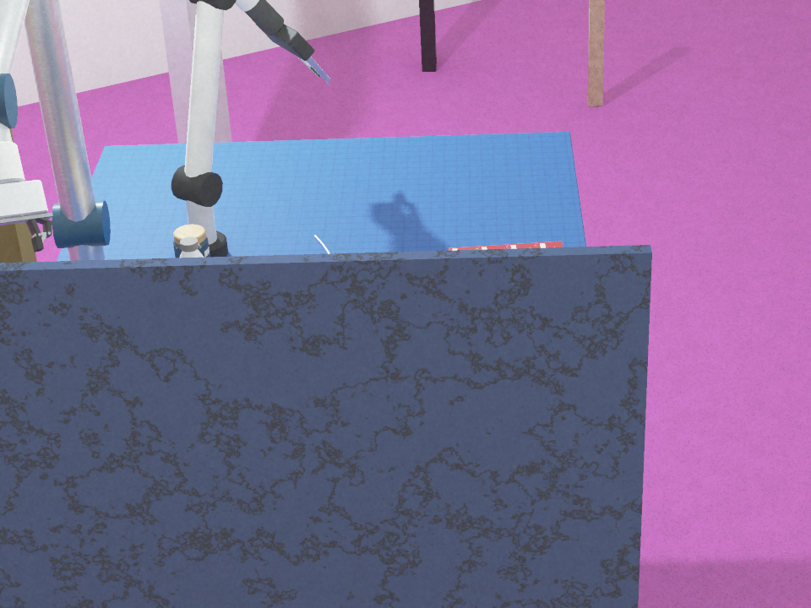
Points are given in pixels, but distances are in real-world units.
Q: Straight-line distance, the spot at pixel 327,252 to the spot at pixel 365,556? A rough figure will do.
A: about 90 centimeters
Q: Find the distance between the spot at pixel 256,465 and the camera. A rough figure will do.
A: about 214 centimeters
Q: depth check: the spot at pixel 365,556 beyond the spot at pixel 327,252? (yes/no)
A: no
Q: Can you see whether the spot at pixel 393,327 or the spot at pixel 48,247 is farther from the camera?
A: the spot at pixel 48,247
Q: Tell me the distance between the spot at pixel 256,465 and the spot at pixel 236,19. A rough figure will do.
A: about 427 centimeters
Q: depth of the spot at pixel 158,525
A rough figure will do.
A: about 220 centimeters
